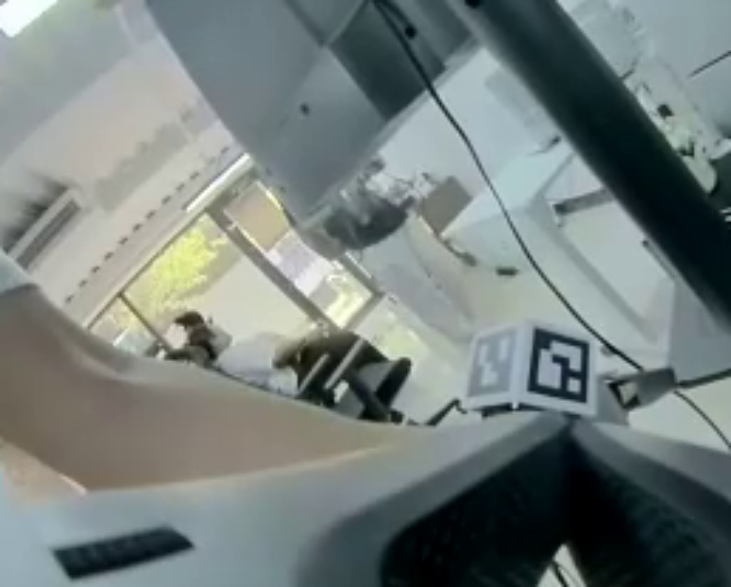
how far apart the surface at (565,63) and the surface at (273,211)
=> Roughly 582.7 cm in a straight line.
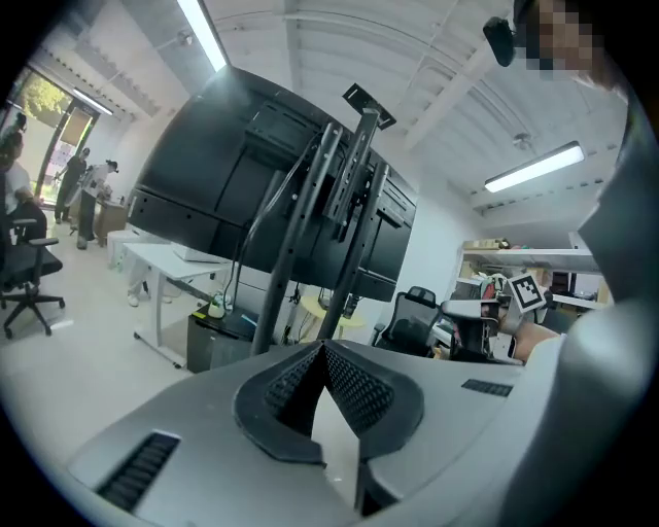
how far apart the surface at (401,323) and the surface at (376,177)
=> Roughly 168.2 cm in a straight line.
